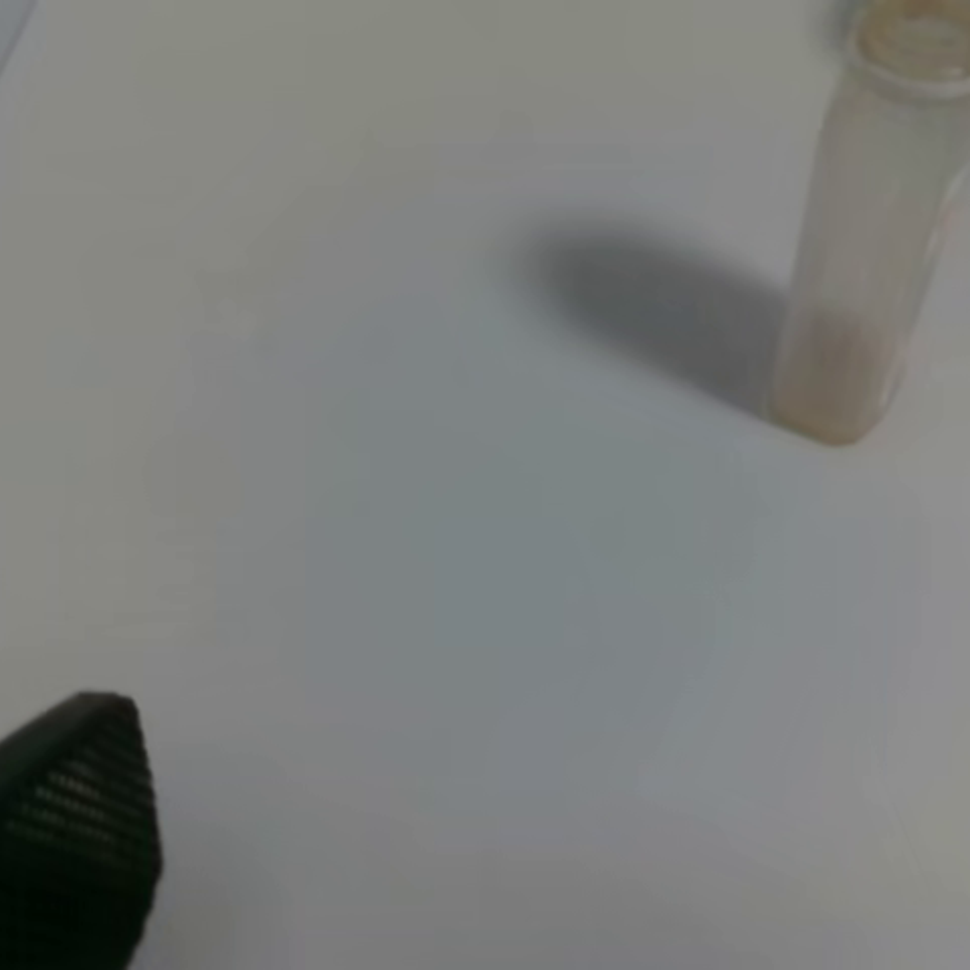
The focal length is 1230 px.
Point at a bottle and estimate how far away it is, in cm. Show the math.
Location: (908, 120)
Edge pixels: (811, 191), (943, 230)
Apparent size = √((943 - 811)² + (230 - 191)²) = 138 px
Actual size ≈ 3.8 cm
Distance from the camera = focal length · actual size / apparent size = 1230 · 3.8 / 138 = 33.9 cm
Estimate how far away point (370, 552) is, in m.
0.38
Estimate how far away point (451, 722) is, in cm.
33.8
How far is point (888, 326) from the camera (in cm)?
37.0
